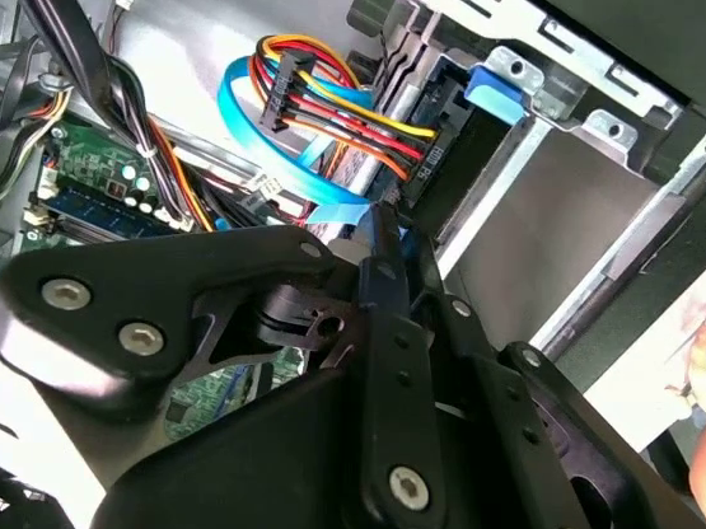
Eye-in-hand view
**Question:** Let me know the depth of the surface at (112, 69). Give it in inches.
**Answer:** It's about 8.3 in away.

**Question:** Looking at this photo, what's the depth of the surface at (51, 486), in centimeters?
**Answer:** 6.9 cm from the camera.

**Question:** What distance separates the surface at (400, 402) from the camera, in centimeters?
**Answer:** Somewhere near 7.7 cm.

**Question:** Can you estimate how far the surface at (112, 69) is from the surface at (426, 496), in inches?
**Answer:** Looks like 8.5 in.

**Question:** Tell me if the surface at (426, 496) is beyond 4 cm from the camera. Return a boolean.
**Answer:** True

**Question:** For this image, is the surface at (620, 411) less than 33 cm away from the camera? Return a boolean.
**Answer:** False

